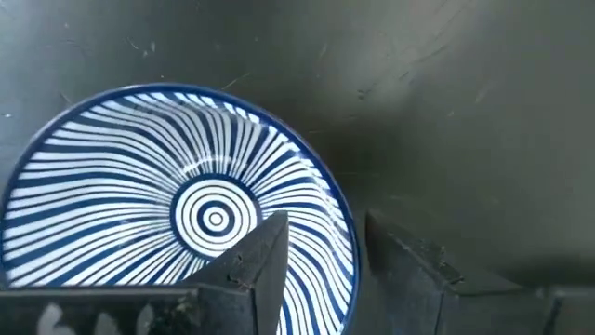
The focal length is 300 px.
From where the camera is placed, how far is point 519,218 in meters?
0.160

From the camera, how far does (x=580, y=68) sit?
0.466 ft

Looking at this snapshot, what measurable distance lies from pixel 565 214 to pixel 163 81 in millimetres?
219

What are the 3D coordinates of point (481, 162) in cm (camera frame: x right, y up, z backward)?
(9.3, 0.4, -15.3)

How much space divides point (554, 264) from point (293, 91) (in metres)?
0.172

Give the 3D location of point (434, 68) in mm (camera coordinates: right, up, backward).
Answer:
(65, 49, -144)

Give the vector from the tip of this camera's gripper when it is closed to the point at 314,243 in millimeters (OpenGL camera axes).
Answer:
(-3, -15, -32)

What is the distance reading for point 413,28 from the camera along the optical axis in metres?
0.140

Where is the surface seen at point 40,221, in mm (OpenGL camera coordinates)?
(-108, -21, -124)

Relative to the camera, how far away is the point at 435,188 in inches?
6.19

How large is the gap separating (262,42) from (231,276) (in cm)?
11.6

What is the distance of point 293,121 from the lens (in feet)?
0.494

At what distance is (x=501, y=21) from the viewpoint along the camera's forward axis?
0.454 feet

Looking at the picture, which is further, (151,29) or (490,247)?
(490,247)

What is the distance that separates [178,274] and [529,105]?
189 millimetres

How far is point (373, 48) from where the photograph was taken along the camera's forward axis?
14.2 cm

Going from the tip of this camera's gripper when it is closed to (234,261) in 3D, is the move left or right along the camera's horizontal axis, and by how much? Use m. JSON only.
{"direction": "left", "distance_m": 0.025}

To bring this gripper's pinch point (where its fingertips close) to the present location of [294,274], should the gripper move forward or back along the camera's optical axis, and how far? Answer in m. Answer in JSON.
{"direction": "forward", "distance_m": 0.031}

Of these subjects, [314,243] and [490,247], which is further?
[490,247]

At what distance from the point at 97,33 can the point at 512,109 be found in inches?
8.10

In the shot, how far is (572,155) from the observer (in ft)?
0.497

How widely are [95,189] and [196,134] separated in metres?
0.051

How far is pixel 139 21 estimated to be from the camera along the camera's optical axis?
5.58 inches

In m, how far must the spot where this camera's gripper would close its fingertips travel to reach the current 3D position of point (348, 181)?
0.051
